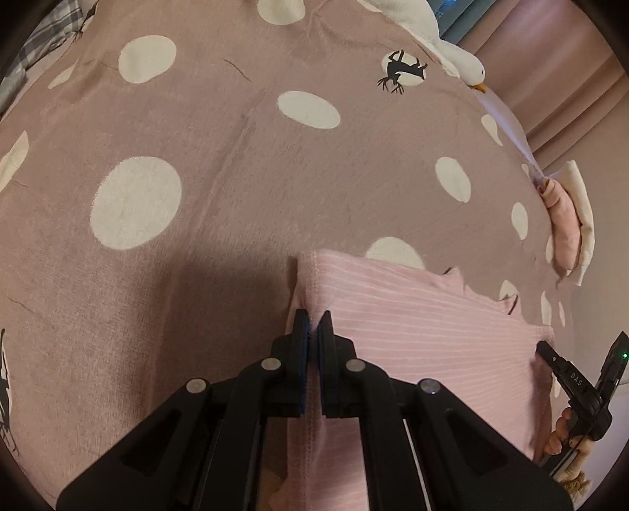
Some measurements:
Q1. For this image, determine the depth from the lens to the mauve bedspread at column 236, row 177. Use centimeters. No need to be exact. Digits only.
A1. 15

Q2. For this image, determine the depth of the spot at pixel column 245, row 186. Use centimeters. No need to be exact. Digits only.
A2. 15

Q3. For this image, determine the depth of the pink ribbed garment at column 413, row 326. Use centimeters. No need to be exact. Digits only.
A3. 16

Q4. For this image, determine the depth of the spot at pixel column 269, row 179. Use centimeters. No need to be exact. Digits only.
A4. 16

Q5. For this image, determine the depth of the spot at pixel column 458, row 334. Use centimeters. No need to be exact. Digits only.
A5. 17

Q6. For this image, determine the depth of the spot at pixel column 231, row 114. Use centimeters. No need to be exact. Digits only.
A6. 17

